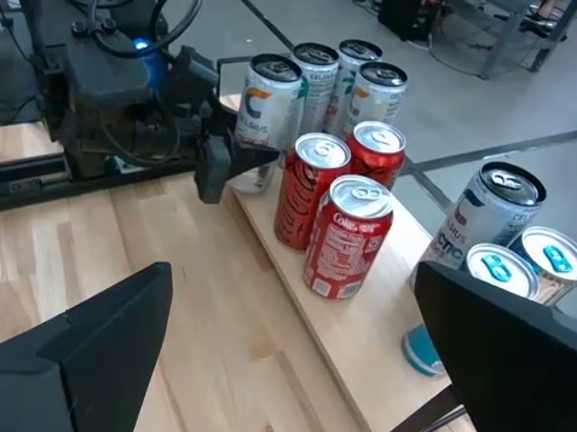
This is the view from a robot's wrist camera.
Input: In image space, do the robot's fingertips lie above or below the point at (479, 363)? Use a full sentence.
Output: The robot's fingertips appear above the point at (479, 363) in the picture.
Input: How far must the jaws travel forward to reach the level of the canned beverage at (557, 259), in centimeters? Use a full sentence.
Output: Measured along the approach axis, the fingertips are short of the canned beverage at (557, 259) by 17.2 centimeters.
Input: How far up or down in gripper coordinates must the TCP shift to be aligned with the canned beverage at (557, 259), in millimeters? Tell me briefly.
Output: Move 82 millimeters down.
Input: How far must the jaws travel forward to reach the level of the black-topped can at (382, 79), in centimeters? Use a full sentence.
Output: Measured along the approach axis, the fingertips are short of the black-topped can at (382, 79) by 35.9 centimeters.
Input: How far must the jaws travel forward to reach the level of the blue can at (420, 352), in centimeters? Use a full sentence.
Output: Measured along the approach axis, the fingertips are short of the blue can at (420, 352) by 18.9 centimeters.
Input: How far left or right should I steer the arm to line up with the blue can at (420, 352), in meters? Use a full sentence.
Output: Centering the tool tip on the blue can at (420, 352) calls for a sideways translation of 0.128 meters to the right.
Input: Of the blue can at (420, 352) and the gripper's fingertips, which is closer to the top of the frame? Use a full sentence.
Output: The gripper's fingertips are closer to the top edge than the blue can at (420, 352).
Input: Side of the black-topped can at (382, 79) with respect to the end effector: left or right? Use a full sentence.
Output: To grasp the black-topped can at (382, 79), the jaws have to slide right.
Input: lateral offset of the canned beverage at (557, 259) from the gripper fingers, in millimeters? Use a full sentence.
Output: The horizontal offset in the image from the tool tip to the canned beverage at (557, 259) is 212 millimeters to the right.
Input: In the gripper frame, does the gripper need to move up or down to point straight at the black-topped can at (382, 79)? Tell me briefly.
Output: The gripper should go up.
